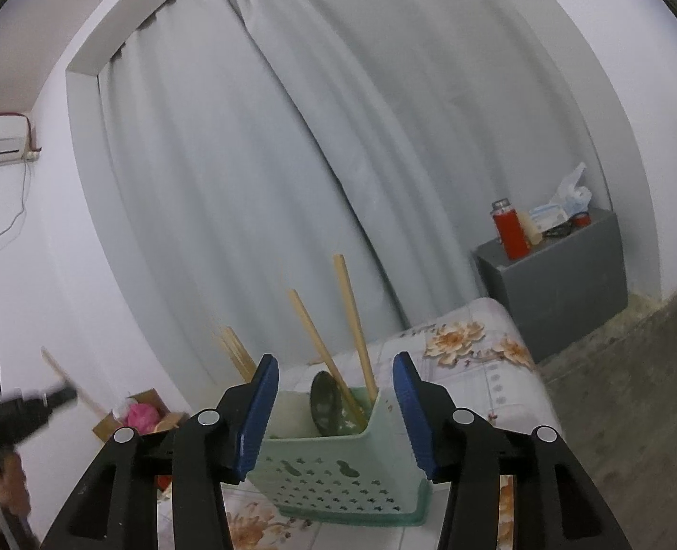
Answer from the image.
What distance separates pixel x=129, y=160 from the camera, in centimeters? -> about 107.5 cm
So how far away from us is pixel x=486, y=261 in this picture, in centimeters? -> about 93.6 cm
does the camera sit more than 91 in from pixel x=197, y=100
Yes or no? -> no
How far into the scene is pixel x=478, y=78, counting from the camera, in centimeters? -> about 88.1 cm
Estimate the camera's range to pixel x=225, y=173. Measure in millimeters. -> about 1037 mm
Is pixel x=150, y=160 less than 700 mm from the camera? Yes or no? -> no
